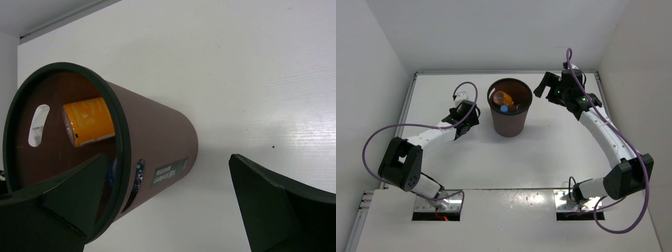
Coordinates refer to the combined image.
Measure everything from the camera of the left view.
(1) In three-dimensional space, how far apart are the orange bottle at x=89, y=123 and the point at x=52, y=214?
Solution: Best guess: 21.1 centimeters.
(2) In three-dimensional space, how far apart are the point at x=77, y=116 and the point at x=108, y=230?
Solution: Best guess: 34.6 centimeters.
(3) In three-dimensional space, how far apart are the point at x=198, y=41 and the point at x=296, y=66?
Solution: Best guess: 18.3 centimeters.
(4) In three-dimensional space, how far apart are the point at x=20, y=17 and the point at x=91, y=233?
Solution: Best guess: 80.5 centimeters.
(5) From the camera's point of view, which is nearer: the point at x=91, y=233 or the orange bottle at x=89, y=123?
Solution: The point at x=91, y=233 is closer to the camera.
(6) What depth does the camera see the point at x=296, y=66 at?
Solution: Somewhere near 33.1 centimeters.
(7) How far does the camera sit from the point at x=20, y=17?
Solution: Approximately 65.2 centimeters.
